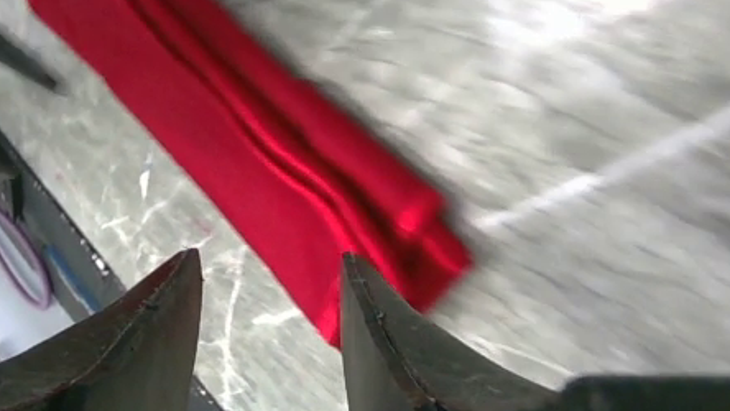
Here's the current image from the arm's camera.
Projected onto the approach axis, the distance from the fingertips to the red cloth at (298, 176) comes to 6.4 cm.
Lining my fingers up with the red cloth takes a sideways move of 0.8 cm right.
